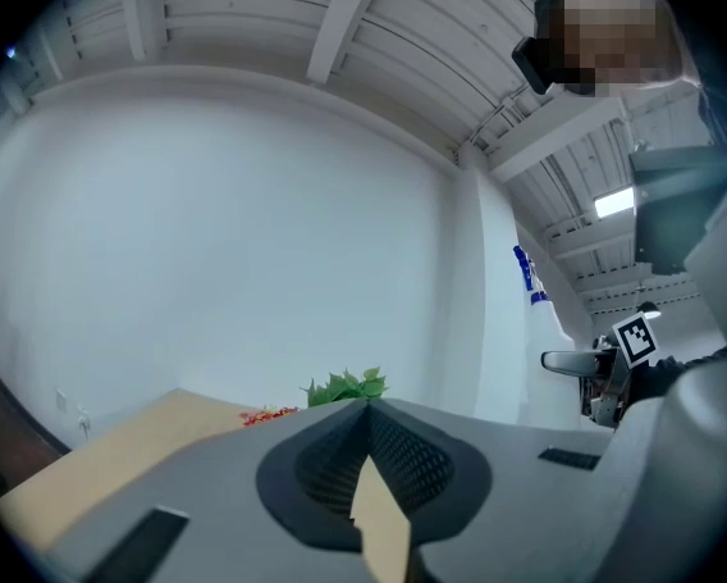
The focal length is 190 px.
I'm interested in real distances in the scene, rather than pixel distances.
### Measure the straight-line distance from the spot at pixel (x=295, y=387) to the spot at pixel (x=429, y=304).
Approximately 98 cm.

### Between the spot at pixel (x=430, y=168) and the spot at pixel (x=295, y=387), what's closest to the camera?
The spot at pixel (x=295, y=387).

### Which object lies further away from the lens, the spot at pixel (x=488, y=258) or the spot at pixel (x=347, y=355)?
It would be the spot at pixel (x=488, y=258).

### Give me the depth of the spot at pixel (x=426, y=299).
Around 129 cm.

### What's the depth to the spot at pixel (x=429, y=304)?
It's about 128 cm away.

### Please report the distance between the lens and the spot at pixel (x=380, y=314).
Close to 113 cm.

